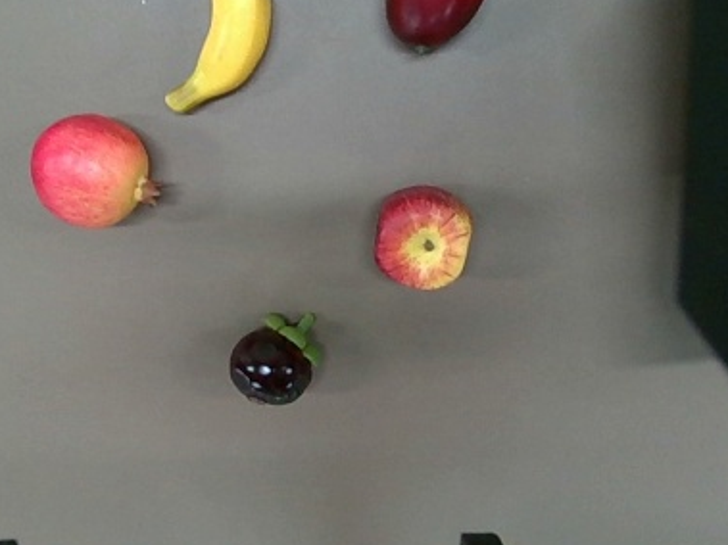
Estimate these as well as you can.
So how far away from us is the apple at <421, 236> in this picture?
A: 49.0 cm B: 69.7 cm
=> A
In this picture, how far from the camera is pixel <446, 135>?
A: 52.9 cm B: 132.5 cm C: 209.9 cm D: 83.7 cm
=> A
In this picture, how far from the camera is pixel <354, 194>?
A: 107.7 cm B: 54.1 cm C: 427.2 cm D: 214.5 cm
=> B
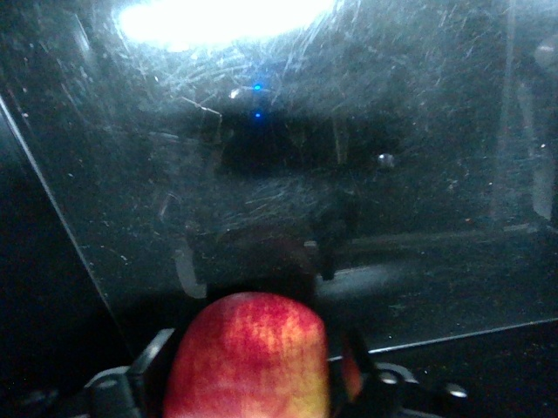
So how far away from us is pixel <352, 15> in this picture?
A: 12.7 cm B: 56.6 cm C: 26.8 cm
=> A
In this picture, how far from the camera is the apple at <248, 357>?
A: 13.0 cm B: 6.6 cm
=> A
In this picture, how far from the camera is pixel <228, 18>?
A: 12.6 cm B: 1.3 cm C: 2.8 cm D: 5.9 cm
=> A
